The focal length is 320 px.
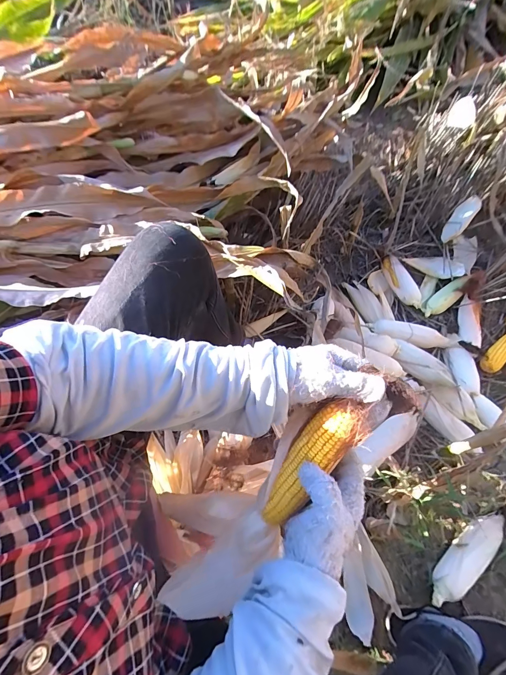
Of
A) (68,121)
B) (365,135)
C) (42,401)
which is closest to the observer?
(42,401)

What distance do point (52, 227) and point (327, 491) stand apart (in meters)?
0.72

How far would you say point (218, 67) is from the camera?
2.903 feet

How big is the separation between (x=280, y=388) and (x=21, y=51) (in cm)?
99.5

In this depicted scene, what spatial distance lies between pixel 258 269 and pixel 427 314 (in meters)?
0.61

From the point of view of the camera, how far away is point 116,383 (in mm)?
317

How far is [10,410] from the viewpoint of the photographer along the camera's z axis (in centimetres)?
24.8

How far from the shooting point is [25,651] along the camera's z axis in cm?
17.7

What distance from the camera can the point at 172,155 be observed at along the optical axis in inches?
31.40

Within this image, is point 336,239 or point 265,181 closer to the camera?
point 265,181

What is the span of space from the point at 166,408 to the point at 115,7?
2.26 m

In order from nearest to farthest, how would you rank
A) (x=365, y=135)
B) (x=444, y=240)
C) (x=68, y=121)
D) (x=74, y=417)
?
(x=74, y=417) → (x=68, y=121) → (x=444, y=240) → (x=365, y=135)

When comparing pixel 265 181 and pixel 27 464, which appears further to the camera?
pixel 265 181

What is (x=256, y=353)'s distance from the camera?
1.141 feet

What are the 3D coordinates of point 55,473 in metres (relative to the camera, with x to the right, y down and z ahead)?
(-0.147, 0.101, 0.238)

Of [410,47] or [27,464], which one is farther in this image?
[410,47]

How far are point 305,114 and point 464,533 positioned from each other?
1098 millimetres

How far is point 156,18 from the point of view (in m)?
1.56

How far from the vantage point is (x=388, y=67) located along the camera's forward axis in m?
1.23

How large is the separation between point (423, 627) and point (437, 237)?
0.97 m

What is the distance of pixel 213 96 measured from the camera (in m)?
0.79

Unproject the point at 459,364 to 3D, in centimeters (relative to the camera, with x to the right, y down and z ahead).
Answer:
(55.4, 7.2, 85.8)

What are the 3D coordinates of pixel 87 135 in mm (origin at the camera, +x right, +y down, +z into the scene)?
(-368, -447, 708)
